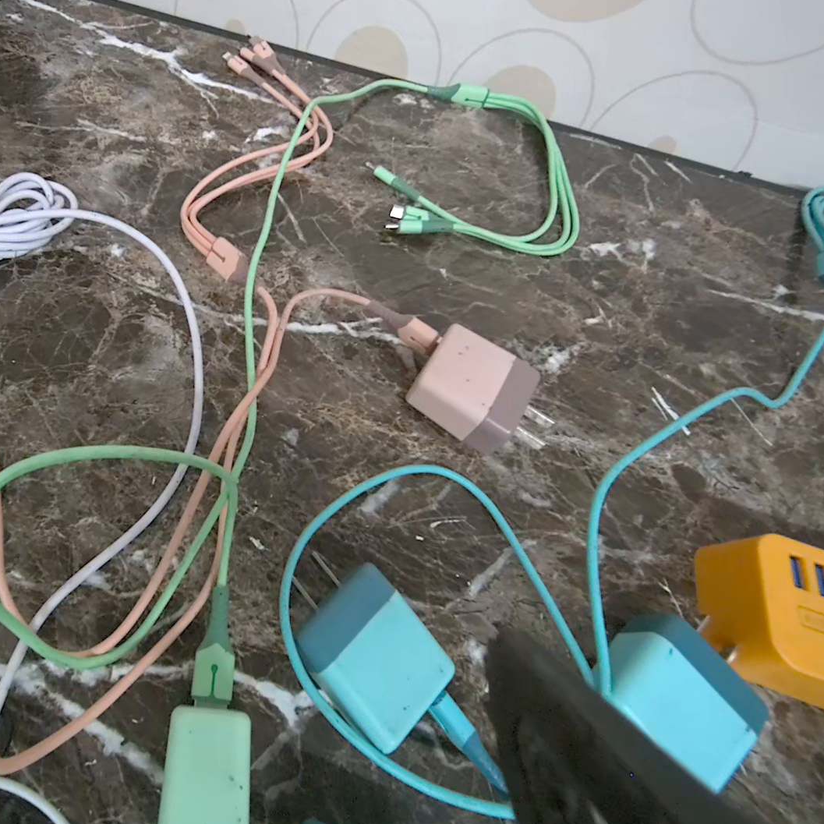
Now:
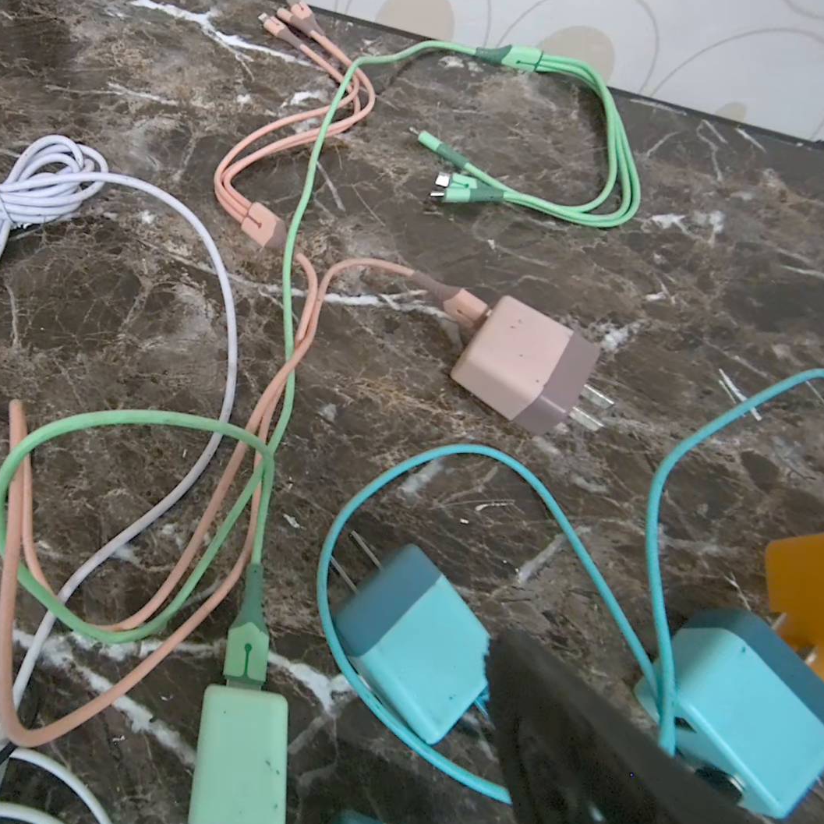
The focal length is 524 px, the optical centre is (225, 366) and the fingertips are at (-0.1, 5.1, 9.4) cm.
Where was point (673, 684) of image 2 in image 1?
[609, 686]
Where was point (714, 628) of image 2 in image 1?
[646, 632]
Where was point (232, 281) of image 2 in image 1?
[199, 312]
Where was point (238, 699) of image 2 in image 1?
[203, 719]
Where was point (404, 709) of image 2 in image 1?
[363, 721]
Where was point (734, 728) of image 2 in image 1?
[662, 724]
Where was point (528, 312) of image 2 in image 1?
[475, 338]
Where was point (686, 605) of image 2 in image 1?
[624, 611]
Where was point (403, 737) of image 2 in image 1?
[362, 749]
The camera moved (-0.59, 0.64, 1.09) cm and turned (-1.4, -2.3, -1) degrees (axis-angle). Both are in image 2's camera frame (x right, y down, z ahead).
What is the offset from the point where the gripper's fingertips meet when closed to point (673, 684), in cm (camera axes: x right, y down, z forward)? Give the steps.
Same point in image 1: (609, 686)
Lens distortion: small
With the camera's turn undone = (609, 686) rotated by (1.4, 2.3, 1) degrees = (631, 685)
Disparity in x = 631 - 673 = -42 px
Pixels from centre = 631 - 225 = 406 px
Depth = (focal length × move right - pixels from centre × move ahead) / disparity = (524 × (-0.59) - 406 × 1.09) / (-42) = (-309.16 - 442.54) / (-42) = -751.7 / (-42) = 17.9 cm
Right of the camera ≈ 15.4 cm
Down from the camera ≈ 10.2 cm
Offset = (right, down, depth) - fingertips = (15.4, 10.2, 17.9) - (-0.1, 5.1, 9.4) = (15.5, 5.1, 8.5) cm
If I closed now, would that point be between the fingertips? no
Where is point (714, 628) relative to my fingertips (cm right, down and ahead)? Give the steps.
Same point in image 1: (646, 632)
Lens distortion: small
With the camera's turn undone = (646, 632) rotated by (1.4, 2.3, 1) degrees = (671, 632)
Disparity in x = 671 - 714 = -43 px
Pixels from centre = 671 - 225 = 446 px
Depth = (focal length × move right - pixels from centre × move ahead) / disparity = (524 × (-0.59) - 446 × 1.09) / (-43) = (-309.16 - 486.14) / (-43) = -795.3 / (-43) = 18.5 cm
Right of the camera ≈ 17.4 cm
Down from the camera ≈ 8.7 cm
Offset = (right, down, depth) - fingertips = (17.4, 8.7, 18.5) - (-0.1, 5.1, 9.4) = (17.5, 3.6, 9.1) cm
If I closed now, would that point be between the fingertips? no
